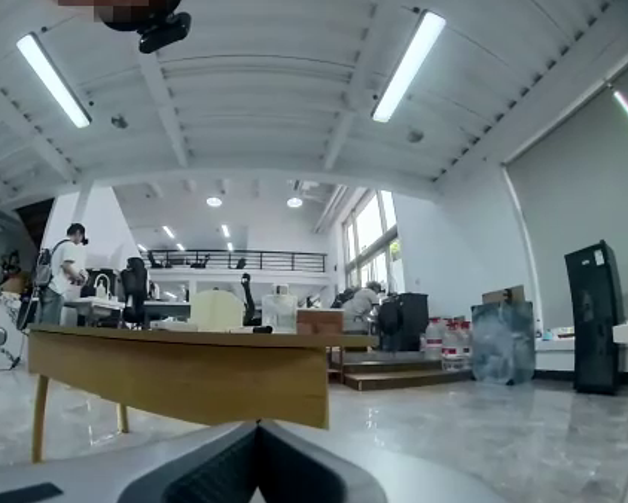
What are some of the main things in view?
Wooden table, people, chairs, water bottles, ceiling lights, steps

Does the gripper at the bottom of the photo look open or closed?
It looks closed

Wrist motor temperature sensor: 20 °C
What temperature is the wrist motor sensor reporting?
The wrist motor sensor is reporting 20 °C.

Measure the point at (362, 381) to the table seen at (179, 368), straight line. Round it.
2.0 metres

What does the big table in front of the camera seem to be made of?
It seems to be made of wood.

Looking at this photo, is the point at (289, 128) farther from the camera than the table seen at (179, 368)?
yes

